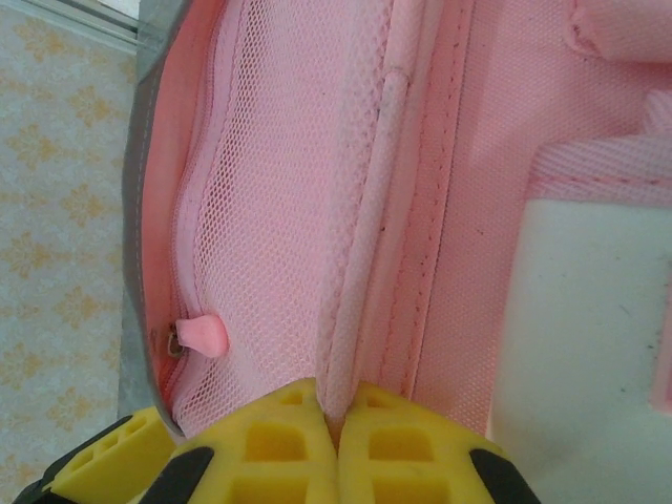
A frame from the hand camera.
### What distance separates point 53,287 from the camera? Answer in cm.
Close to 54.4 centimetres.

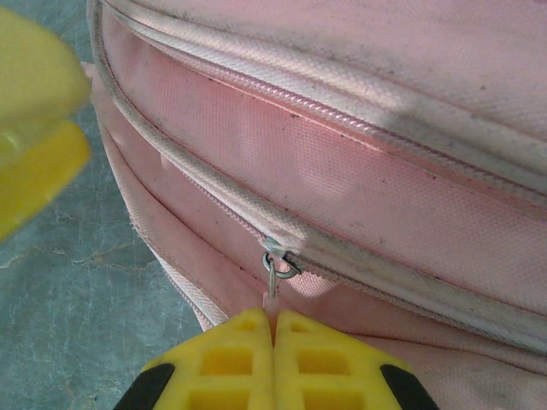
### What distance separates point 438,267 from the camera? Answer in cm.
Close to 7.9 centimetres.

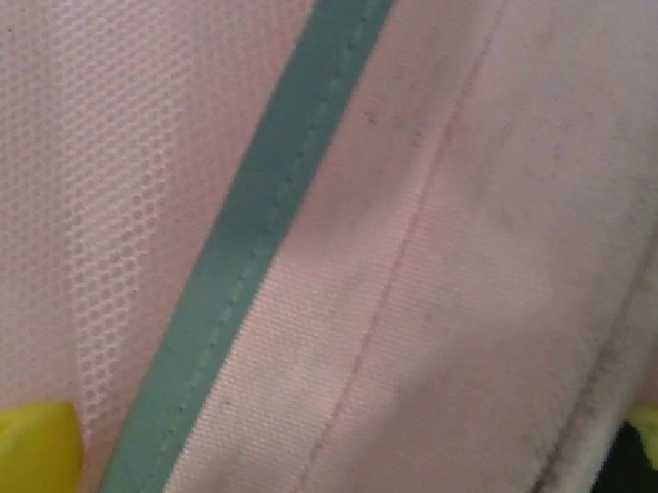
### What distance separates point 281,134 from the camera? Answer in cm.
Close to 9.0 centimetres.

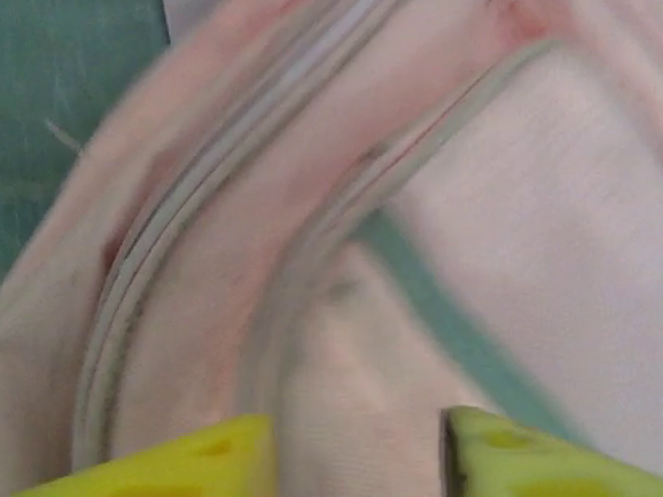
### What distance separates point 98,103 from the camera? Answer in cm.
Close to 20.9 centimetres.

